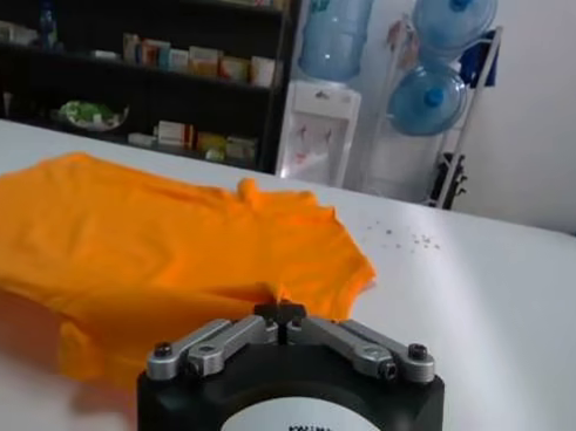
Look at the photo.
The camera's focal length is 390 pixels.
**Question:** closest to cam between pixel 564,360 and pixel 465,260?
**Answer:** pixel 564,360

**Question:** I want to know how far pixel 459,22 is from the camera. Round it.
**Answer:** about 1.4 m

**Question:** By what amount is pixel 182,98 deeper than pixel 570,276? Round it.
**Answer:** about 1.4 m

**Question:** Say the depth of pixel 214,20. Round it.
**Answer:** about 1.8 m

**Question:** How far off is pixel 360,46 from whoever took this picture? Round it.
**Answer:** about 1.6 m

**Question:** Any idea how far pixel 214,20 is from pixel 570,276? Round it.
**Answer:** about 1.8 m

